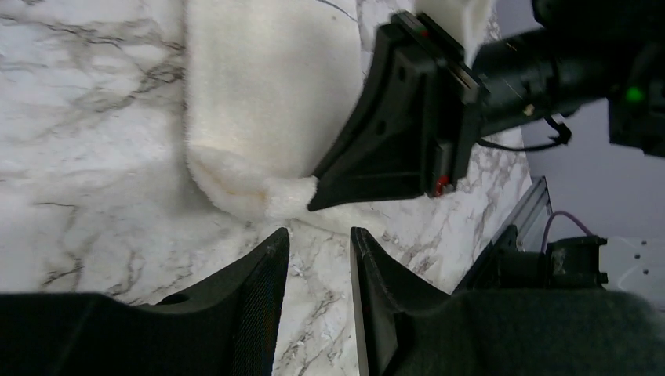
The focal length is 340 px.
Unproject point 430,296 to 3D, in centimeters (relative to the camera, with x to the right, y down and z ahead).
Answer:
(2.1, 2.3, 7.4)

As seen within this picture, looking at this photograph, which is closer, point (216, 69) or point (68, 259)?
point (68, 259)

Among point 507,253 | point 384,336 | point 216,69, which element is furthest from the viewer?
point 507,253

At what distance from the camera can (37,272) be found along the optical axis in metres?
0.16

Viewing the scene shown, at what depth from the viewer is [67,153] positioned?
0.17 m

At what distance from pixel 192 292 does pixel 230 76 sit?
0.560ft

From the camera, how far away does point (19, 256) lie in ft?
0.50

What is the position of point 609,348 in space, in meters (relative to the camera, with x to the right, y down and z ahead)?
(0.025, 0.014, 0.031)

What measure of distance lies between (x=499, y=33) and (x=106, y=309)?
2.429 ft

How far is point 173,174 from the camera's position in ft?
0.66

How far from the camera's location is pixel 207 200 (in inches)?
8.51

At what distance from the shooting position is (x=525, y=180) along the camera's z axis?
65.9 centimetres

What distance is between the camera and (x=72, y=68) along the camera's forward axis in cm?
17.1

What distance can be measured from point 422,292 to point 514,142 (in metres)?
0.65

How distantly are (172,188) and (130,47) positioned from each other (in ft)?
0.27

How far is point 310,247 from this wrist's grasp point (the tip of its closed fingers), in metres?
0.13

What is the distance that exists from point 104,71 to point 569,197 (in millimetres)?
806

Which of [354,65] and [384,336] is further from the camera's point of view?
[354,65]

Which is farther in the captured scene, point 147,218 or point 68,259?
point 147,218

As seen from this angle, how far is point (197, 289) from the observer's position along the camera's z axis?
8.2 cm

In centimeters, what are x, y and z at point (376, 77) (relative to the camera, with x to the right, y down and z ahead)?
(2.3, -6.6, 19.4)

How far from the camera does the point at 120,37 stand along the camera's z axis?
187mm

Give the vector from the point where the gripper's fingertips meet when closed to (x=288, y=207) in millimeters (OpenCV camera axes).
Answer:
(-22, -9, 64)

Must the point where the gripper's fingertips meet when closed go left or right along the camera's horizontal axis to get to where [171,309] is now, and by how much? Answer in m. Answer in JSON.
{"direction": "left", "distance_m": 0.021}

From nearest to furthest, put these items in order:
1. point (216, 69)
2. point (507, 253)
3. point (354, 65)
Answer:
1. point (216, 69)
2. point (354, 65)
3. point (507, 253)

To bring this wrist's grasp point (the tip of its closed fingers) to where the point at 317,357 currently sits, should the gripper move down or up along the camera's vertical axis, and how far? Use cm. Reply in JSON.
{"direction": "down", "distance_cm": 11.3}

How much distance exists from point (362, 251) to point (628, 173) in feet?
2.41
